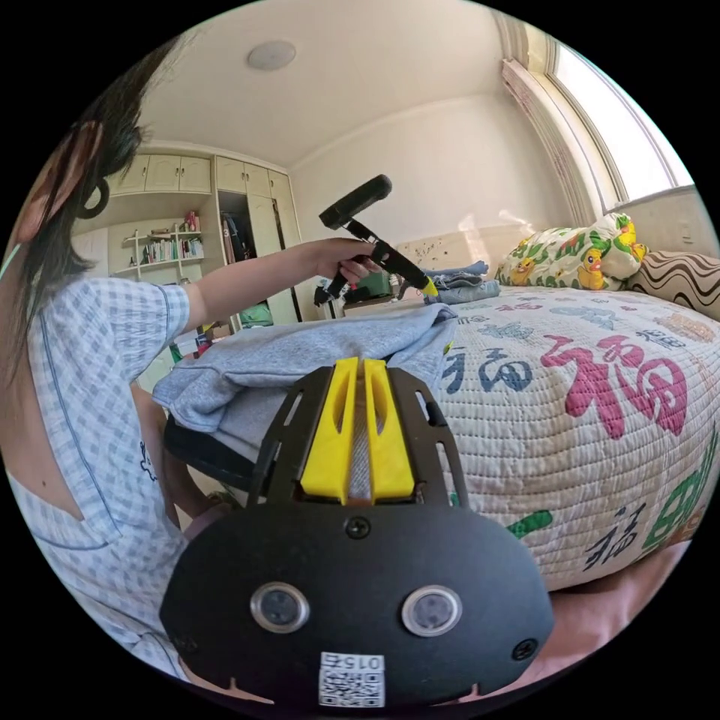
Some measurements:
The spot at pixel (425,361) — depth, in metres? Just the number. 0.184
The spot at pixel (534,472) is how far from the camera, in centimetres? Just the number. 10.2
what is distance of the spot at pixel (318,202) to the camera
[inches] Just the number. 99.4
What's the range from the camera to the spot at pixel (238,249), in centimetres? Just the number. 210.0
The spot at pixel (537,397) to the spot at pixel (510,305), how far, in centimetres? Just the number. 44.8
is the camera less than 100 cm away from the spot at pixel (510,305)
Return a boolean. true
